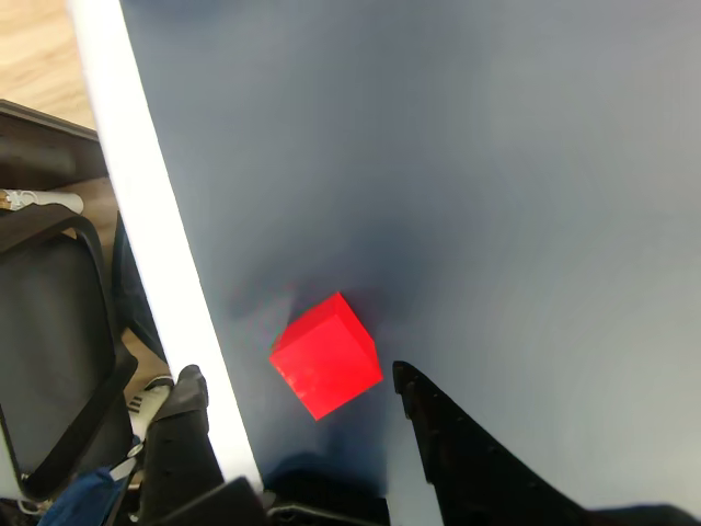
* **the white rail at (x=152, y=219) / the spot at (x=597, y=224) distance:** 24 cm
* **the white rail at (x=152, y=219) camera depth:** 15 cm
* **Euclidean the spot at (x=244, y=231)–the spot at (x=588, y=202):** 18 cm
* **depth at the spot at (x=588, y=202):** 14 cm
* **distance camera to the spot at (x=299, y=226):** 15 cm
